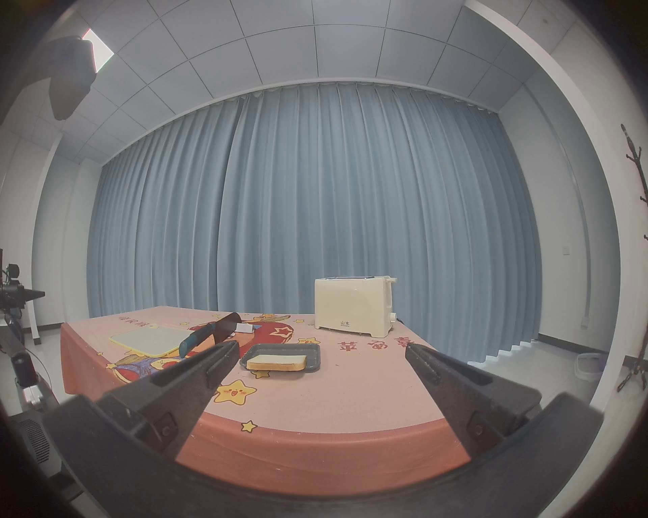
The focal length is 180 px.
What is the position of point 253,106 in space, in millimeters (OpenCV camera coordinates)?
(-692, -1494, 1308)

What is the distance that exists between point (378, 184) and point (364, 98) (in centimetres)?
88.2

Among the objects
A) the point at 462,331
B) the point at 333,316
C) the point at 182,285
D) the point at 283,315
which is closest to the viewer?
the point at 333,316

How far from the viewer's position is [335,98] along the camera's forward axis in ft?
4.03

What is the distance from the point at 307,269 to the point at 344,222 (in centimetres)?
41.3

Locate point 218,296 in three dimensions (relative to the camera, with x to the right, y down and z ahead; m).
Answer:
(-0.783, 0.279, 1.166)

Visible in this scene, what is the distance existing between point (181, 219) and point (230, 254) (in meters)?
0.63

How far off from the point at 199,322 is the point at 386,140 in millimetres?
1606

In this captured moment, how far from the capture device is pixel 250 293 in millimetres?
1202

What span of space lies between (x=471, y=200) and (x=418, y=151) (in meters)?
0.57

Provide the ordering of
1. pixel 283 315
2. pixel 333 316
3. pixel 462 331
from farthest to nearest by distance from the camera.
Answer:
pixel 462 331, pixel 283 315, pixel 333 316

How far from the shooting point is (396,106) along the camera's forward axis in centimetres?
116.1

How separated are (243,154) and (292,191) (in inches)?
24.44

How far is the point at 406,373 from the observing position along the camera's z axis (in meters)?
0.25

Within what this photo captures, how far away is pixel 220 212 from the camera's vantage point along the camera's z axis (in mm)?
1239

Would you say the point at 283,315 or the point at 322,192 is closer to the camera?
the point at 283,315

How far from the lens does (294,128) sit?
4.135 ft

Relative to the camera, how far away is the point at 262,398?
0.20 metres

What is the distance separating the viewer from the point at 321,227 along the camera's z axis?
118.8 cm

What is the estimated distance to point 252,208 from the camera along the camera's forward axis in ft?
4.04

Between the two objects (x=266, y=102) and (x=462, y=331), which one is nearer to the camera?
(x=462, y=331)

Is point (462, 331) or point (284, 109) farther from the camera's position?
point (284, 109)

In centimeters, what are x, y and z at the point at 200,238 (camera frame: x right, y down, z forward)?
(-99.6, -16.3, 123.2)
